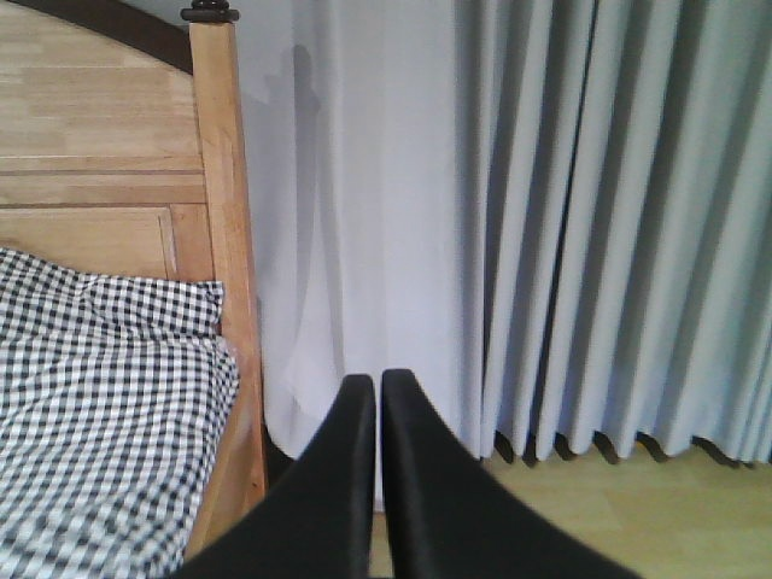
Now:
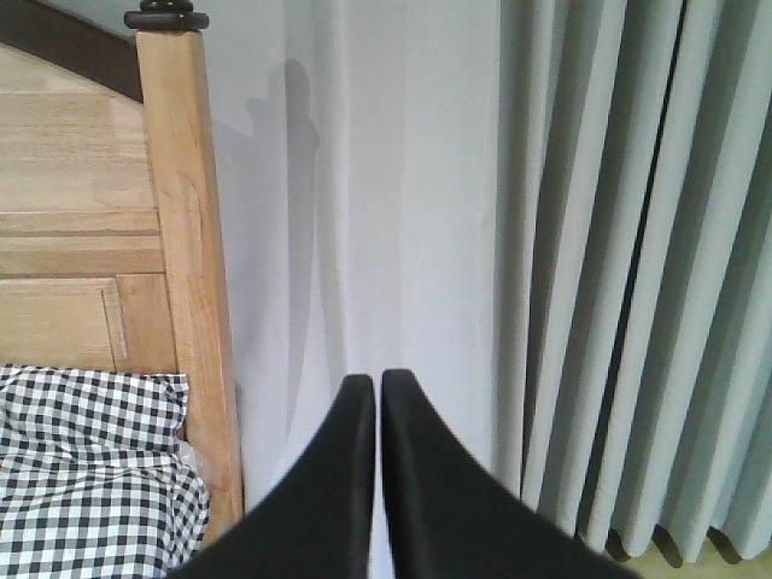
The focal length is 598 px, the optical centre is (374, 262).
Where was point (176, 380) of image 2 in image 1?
[214, 286]
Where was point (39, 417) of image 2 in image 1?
[114, 308]
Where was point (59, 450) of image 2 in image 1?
[130, 331]
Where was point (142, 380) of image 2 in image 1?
[188, 286]
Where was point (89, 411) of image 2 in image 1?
[151, 306]
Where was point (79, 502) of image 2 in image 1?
[152, 356]
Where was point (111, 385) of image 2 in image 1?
[166, 288]
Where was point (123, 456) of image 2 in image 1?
[176, 337]
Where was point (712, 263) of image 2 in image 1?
[628, 206]
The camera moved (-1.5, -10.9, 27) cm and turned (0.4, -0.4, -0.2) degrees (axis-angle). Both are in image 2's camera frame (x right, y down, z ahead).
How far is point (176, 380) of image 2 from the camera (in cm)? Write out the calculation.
In image 1: (214, 286)
Lens distortion: small
Corrected for the turn = (214, 286) rotated by (-0.4, 0.4, 0.2) degrees = (218, 290)
Parallax in y = 290 - 380 = -90 px
Pixels from centre = 290 - 262 = 28 px
Depth = (focal length · move down - pixels from centre · move ahead) / parallax = (598 · (-10.9) - 28 · 27) / (-90) = (-6518.2 - 756) / (-90) = -7274.2 / (-90) = 80.8 cm
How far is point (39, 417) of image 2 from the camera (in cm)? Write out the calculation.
In image 1: (114, 308)
Lens distortion: small
Corrected for the turn = (114, 308) rotated by (-0.4, 0.4, 0.2) degrees = (119, 311)
Parallax in y = 311 - 417 = -106 px
Pixels from centre = 311 - 262 = 49 px
Depth = (focal length · move down - pixels from centre · move ahead) / parallax = (598 · (-10.9) - 49 · 27) / (-106) = (-6518.2 - 1323) / (-106) = -7841.2 / (-106) = 74.0 cm
